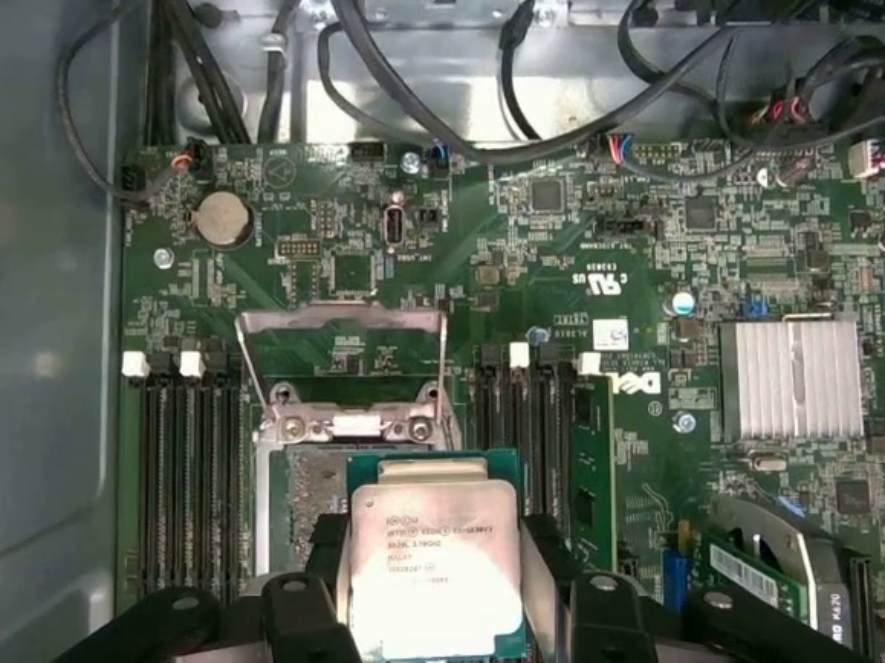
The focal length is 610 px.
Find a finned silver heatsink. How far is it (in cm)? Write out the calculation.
Position in the image: (792, 379)
Edge pixels: (723, 382), (859, 377)
Apparent size = √((859 − 723)² + (382 − 377)²) = 136 px
Physical size ≈ 4.6 cm
Distance = focal length × physical size ÷ apparent size = 610 × 4.6 ÷ 136 = 20.6 cm
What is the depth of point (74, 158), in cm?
20.3
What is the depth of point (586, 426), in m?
0.207
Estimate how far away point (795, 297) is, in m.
0.226
